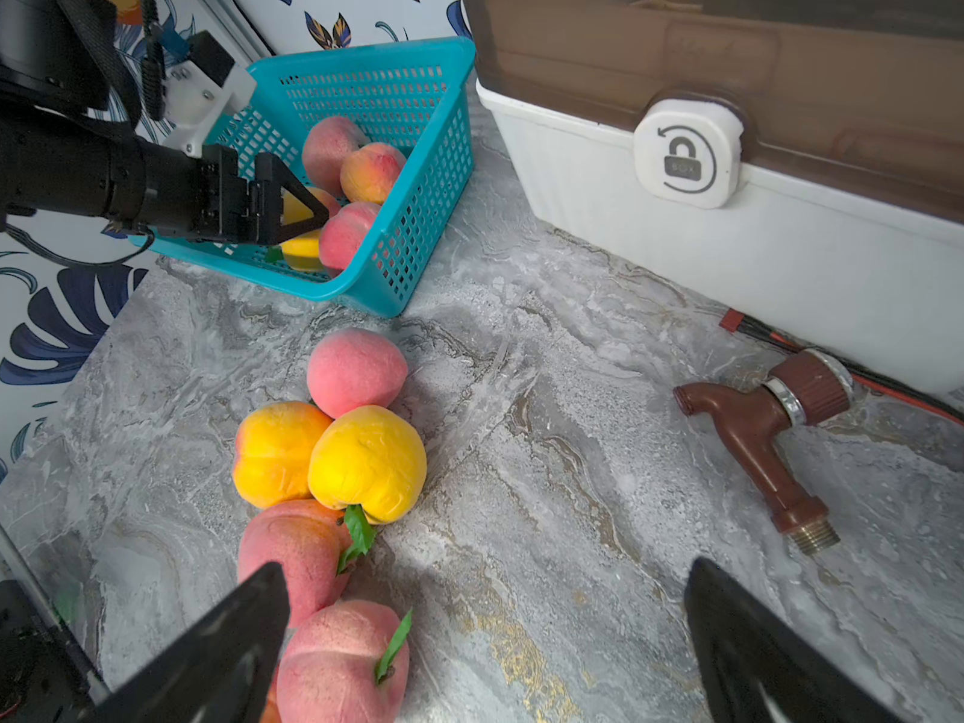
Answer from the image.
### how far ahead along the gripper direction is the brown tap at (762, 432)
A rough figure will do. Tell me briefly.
About 134 mm.

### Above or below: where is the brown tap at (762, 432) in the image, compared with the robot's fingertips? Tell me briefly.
The brown tap at (762, 432) appears above the robot's fingertips in the image.

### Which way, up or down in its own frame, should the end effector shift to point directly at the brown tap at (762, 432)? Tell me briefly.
Shift down.

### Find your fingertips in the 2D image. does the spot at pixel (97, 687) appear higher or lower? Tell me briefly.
The spot at pixel (97, 687) is lower in the 2D image.

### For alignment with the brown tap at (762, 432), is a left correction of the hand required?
No.

